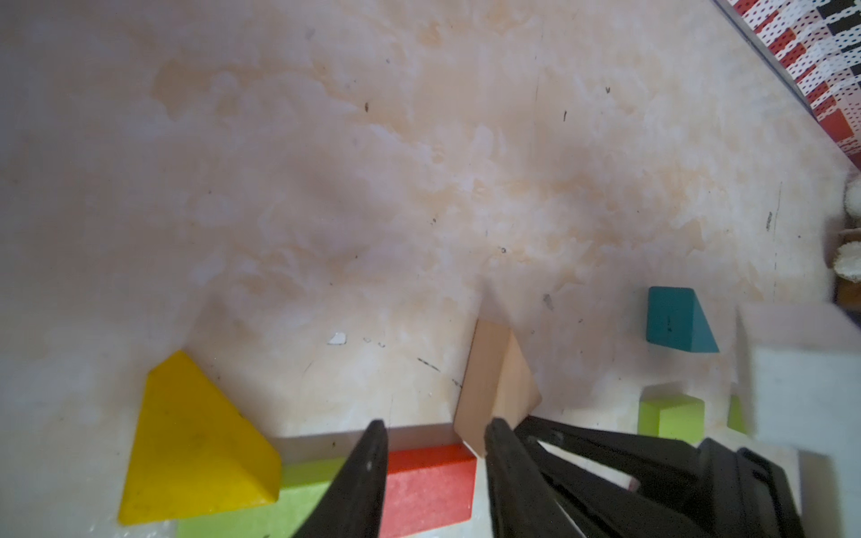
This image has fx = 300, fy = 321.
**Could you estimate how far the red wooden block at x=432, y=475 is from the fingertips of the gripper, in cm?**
6.2

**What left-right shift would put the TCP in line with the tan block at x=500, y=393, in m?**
0.031 right

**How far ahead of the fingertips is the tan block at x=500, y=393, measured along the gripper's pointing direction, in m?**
0.040

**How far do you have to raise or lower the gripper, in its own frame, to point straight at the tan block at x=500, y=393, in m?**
0.026 down

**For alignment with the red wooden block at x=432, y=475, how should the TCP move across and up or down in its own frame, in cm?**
0.2 left / 5.8 down

